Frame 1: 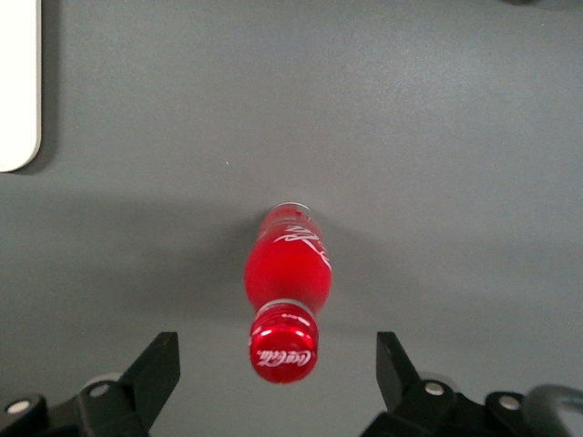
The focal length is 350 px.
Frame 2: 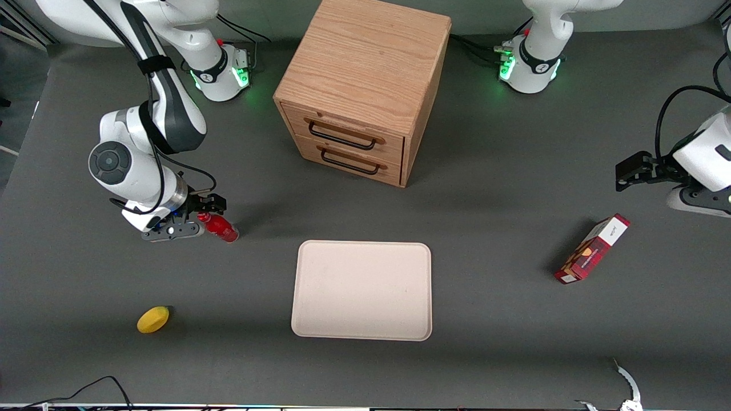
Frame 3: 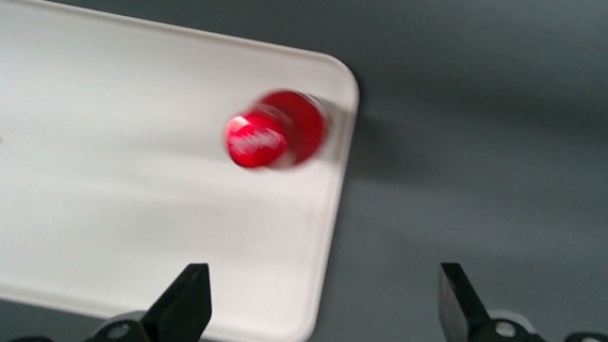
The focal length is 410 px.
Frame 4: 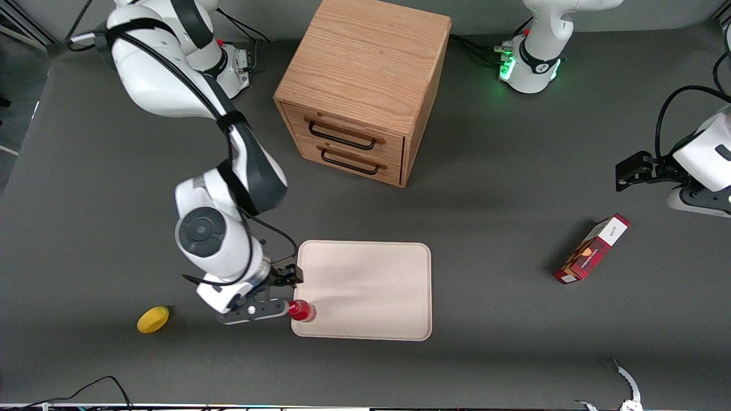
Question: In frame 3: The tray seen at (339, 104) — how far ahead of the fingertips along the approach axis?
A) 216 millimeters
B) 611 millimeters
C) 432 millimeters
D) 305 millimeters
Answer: A)

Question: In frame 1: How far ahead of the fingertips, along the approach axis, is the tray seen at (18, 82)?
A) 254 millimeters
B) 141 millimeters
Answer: B)

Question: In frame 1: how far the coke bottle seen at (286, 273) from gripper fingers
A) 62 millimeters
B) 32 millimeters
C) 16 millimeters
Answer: B)

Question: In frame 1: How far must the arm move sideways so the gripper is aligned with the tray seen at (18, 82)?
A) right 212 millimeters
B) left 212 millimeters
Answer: B)

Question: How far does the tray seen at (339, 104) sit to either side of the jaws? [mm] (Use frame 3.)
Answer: Right 3 millimeters

